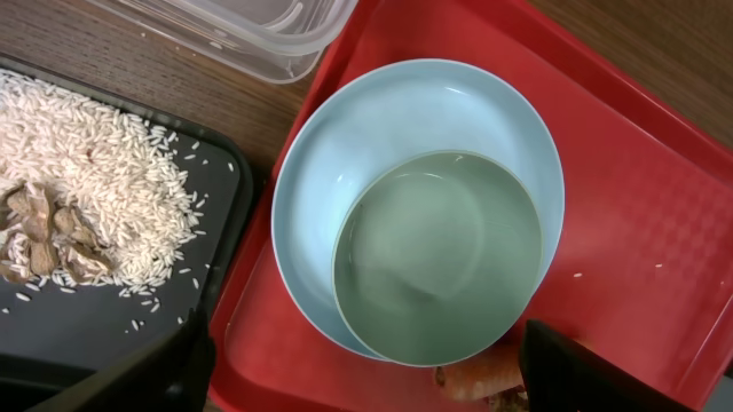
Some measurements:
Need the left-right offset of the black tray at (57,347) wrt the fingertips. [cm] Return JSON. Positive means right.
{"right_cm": -17.5}
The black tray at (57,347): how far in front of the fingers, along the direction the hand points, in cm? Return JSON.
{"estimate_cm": 8.1}
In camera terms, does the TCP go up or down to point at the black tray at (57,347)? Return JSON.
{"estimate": "down"}
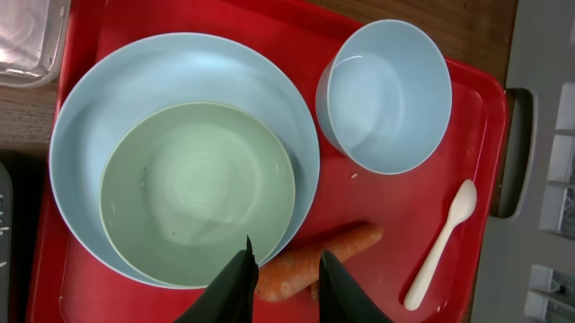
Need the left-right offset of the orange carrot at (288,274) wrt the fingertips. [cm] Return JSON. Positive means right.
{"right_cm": 0.1}
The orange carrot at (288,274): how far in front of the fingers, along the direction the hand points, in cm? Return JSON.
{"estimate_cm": 9.6}
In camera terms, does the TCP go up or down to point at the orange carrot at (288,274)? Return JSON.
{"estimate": "down"}
